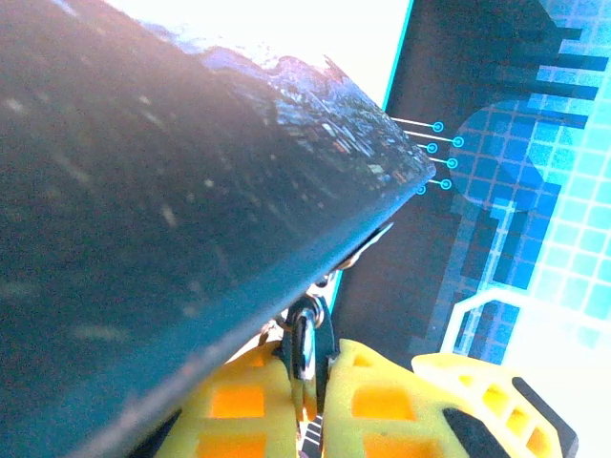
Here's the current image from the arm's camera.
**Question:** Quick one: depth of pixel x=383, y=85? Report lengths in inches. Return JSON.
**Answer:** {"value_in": 22.8}

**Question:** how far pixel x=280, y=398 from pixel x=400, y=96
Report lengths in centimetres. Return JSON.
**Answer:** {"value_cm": 67.6}

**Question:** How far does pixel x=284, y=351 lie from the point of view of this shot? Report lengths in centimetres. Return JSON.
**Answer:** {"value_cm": 7.9}

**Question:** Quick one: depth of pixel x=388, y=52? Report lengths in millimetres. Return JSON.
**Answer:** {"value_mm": 556}

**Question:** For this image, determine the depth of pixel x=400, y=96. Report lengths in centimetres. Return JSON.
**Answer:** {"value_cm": 66.3}

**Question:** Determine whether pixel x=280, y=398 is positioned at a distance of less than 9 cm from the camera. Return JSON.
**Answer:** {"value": true}

